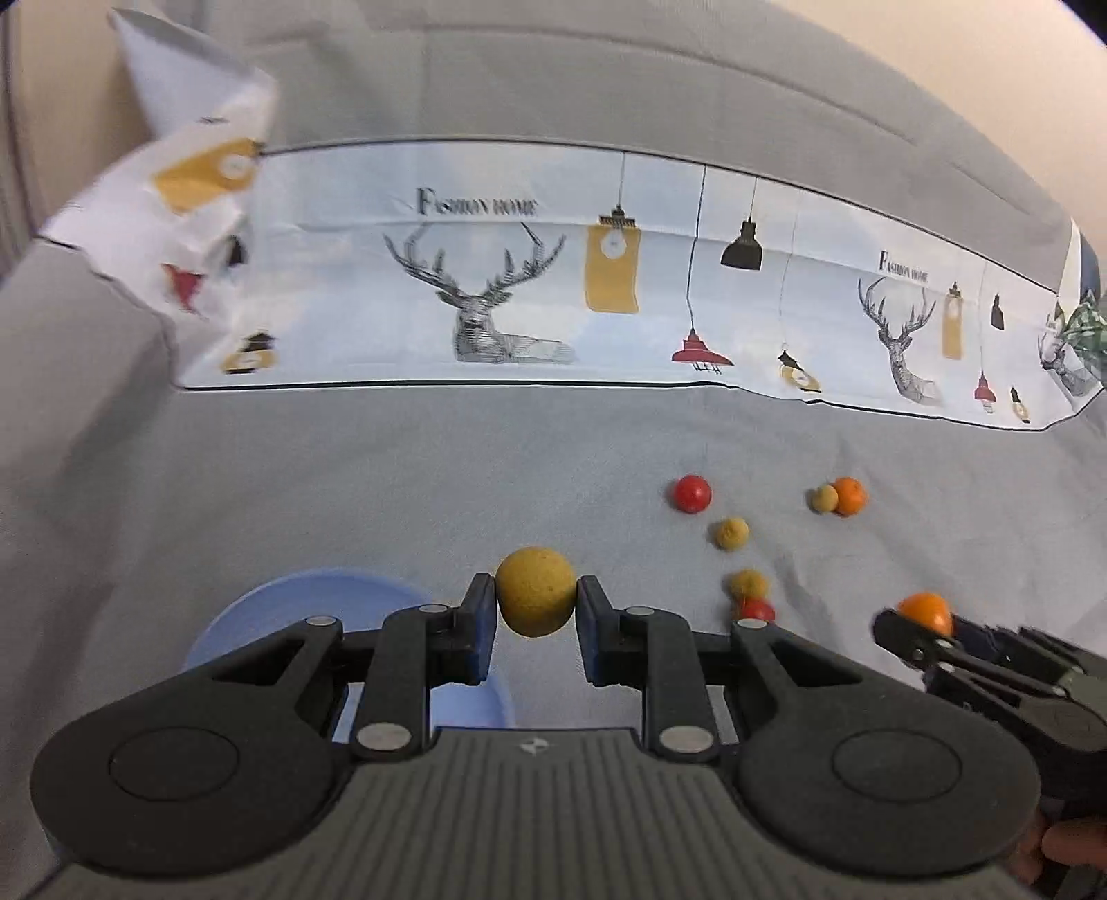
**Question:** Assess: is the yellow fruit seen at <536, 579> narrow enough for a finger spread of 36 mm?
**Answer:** yes

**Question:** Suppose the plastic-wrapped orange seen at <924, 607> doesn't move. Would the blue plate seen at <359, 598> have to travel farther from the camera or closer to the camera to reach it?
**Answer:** closer

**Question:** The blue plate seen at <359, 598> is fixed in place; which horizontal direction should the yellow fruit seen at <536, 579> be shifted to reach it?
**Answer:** left

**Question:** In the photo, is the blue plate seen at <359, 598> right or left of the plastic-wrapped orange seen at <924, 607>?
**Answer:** left

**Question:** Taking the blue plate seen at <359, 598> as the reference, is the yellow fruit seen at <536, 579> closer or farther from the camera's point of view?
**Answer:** closer

